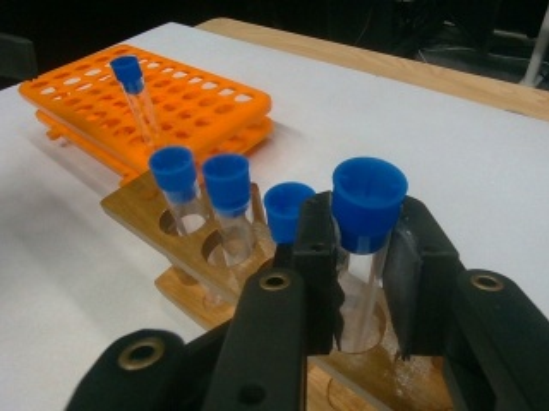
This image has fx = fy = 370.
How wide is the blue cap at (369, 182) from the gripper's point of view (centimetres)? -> Roughly 1.4 centimetres.
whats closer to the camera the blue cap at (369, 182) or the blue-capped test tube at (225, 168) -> It looks like the blue cap is nearer.
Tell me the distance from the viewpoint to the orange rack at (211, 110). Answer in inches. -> Maybe 12.2 inches.
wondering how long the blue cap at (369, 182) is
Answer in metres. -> Roughly 0.020 metres.
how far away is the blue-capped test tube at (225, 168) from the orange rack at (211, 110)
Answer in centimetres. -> It's about 19.7 centimetres.
